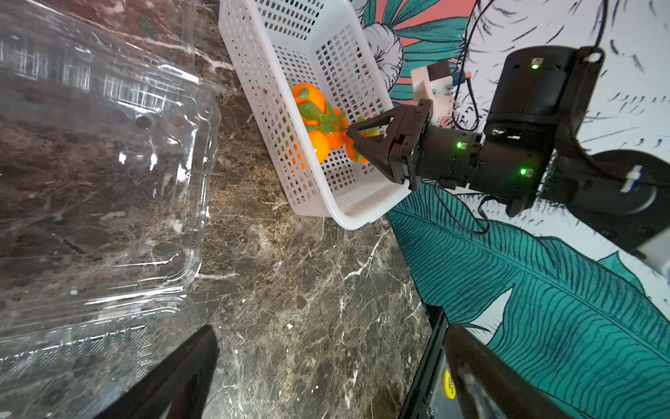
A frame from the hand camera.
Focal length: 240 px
What is the depth gap between the gripper fingertips and the orange located at 324,146, along the approach direction only?
About 10.4 inches
How far across, left or right, is the orange located at 324,146 from the jaws?
0.2 inches to the left
